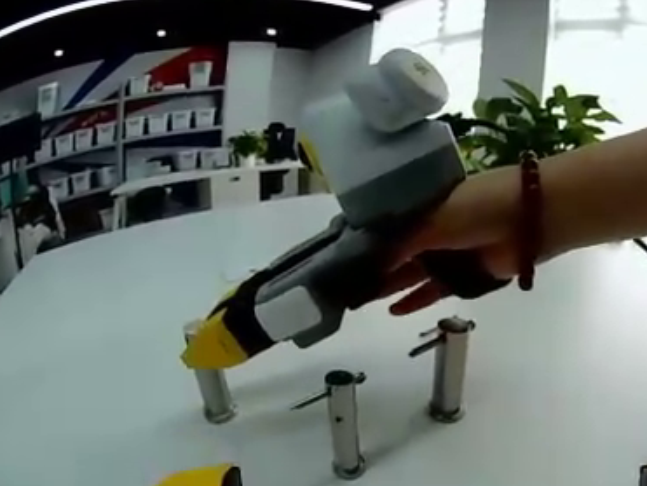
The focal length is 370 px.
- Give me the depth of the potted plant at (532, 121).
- 0.751 m.
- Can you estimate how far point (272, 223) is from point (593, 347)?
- 0.648 m.
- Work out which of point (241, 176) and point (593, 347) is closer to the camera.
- Point (593, 347).
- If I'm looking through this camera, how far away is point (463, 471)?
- 0.160 m.
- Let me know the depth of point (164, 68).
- 4.751 m.
